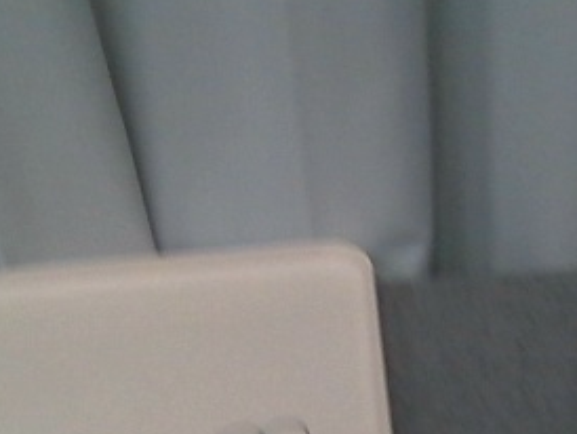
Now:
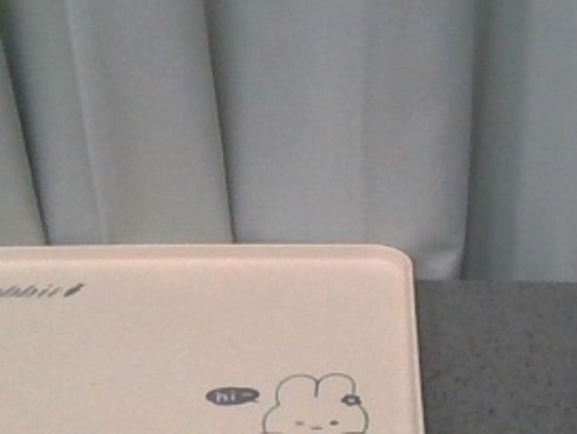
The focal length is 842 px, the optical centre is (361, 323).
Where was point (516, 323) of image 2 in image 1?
[503, 332]
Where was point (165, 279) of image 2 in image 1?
[77, 308]
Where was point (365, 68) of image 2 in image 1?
[292, 33]
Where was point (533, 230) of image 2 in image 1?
[514, 212]
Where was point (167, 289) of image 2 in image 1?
[79, 323]
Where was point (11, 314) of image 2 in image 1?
out of view
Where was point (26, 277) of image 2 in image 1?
out of view
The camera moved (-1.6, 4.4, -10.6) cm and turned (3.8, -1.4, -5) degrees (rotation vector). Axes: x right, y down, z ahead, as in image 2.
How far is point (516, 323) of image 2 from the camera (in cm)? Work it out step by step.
In image 1: (503, 332)
Lens distortion: small
Without the rotation = (503, 332) rotated by (-3.8, 1.4, 5) degrees = (521, 401)
Shift in y = 401 - 323 = 78 px
Pixels from centre = 401 - 323 = 78 px
Depth = (focal length × move down - pixels from centre × move ahead) / shift = (842 × 4.4 - 78 × (-10.6)) / 78 = (3704.8 - (-826.8)) / 78 = 4531.6 / 78 = 58.1 cm
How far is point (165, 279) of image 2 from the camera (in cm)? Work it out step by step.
In image 1: (77, 308)
Lens distortion: small
Without the rotation = (77, 308) rotated by (-3.8, 1.4, 5) degrees = (100, 340)
Shift in x = 100 - 165 = -65 px
Pixels from centre = 100 - 361 = -261 px
Depth = (focal length × move right - pixels from centre × move ahead) / shift = (842 × (-1.6) - (-261) × (-10.6)) / (-65) = (-1347.2 - 2766.6) / (-65) = -4113.8 / (-65) = 63.3 cm
